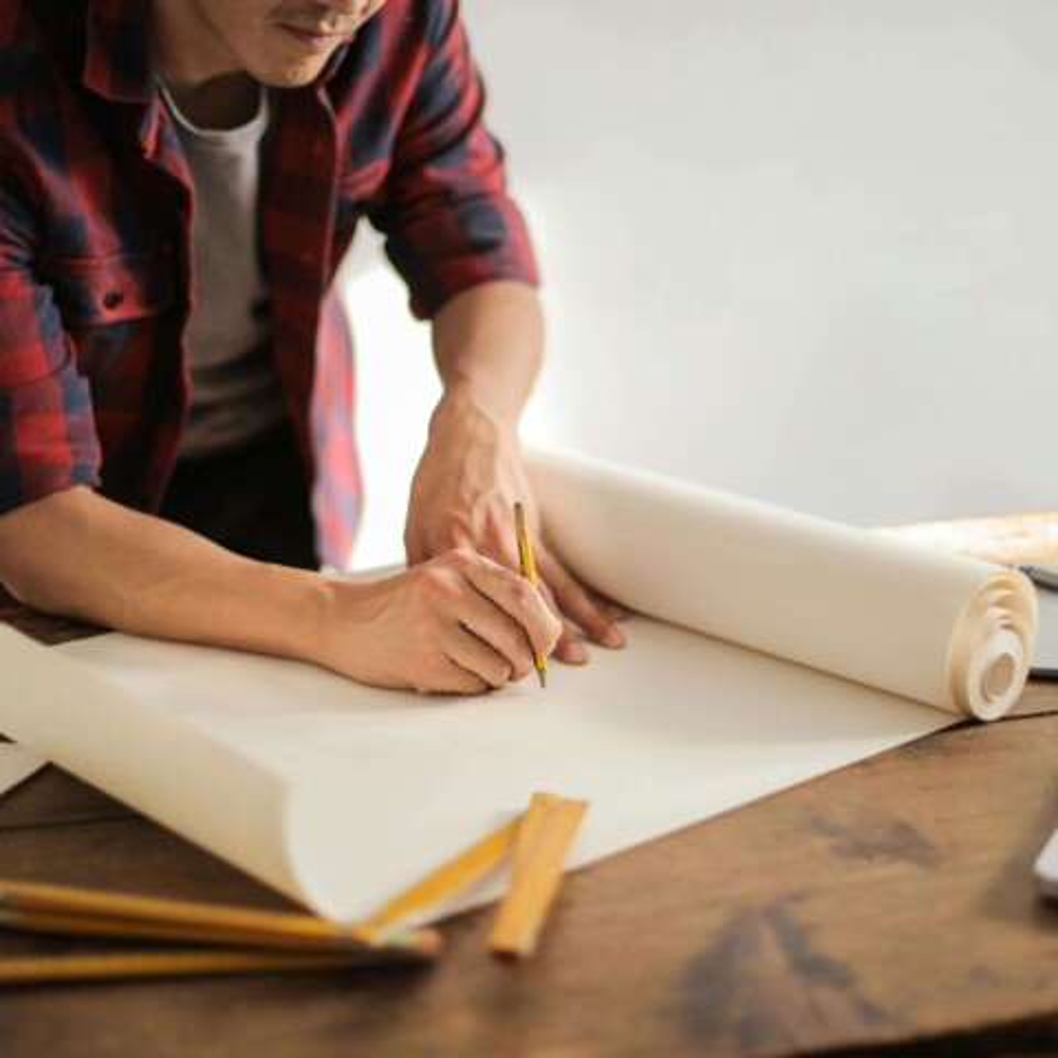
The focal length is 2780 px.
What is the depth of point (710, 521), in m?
1.771
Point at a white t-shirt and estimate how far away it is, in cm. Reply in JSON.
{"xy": [225, 289], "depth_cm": 203.1}
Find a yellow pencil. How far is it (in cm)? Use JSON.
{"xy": [527, 576], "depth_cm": 171.6}
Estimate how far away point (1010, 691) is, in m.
1.649
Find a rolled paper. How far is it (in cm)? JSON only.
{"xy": [796, 585], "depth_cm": 171.4}
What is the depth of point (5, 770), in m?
1.555
